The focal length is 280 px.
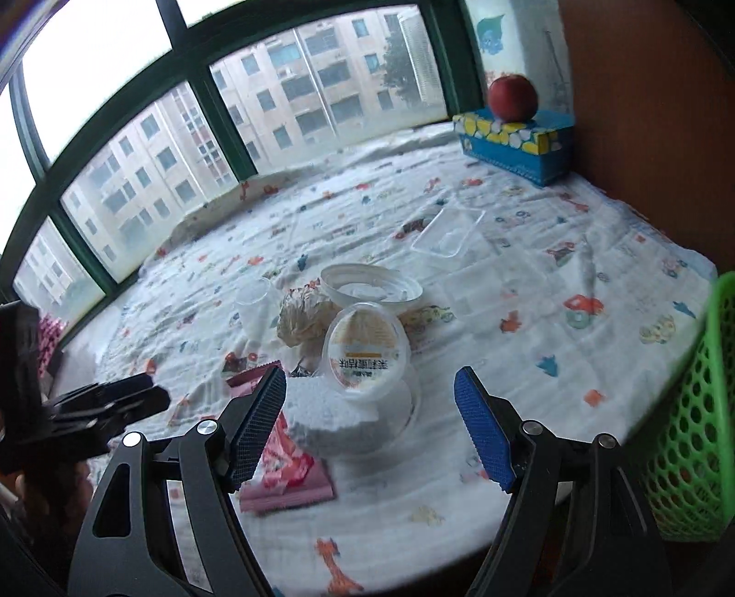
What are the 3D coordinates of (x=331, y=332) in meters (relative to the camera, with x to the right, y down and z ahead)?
(-0.029, 0.028, 0.211)

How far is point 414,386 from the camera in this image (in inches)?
8.27

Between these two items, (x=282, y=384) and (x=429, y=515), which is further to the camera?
(x=429, y=515)

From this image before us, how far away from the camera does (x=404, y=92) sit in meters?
0.618

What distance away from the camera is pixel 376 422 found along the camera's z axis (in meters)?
0.175

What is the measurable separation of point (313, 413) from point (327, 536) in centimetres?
9.2

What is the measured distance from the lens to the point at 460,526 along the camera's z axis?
0.120 m

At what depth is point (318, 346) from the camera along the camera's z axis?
0.887 ft

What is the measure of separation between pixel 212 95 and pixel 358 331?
66.2 centimetres

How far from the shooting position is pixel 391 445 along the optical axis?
180 millimetres

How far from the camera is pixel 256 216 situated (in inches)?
23.23

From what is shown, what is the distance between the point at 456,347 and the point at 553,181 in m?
0.324

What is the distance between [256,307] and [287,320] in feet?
0.383

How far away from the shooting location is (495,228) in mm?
311

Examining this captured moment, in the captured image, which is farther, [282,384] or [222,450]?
[282,384]

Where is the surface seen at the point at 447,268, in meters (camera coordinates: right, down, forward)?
(0.081, -0.029, 0.290)

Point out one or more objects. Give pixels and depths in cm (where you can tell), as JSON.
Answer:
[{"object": "printed lid", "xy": [364, 353], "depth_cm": 19.6}, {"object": "white foam block", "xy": [331, 413], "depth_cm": 17.0}, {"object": "red apple", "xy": [512, 97], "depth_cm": 31.0}, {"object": "clear rectangular plastic tray", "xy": [448, 236]}, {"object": "blue-and-yellow tissue box", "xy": [514, 139], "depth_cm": 33.6}, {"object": "green plastic mesh basket", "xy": [689, 436]}]

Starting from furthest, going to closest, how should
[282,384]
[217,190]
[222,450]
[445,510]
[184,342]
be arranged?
[217,190]
[184,342]
[445,510]
[282,384]
[222,450]
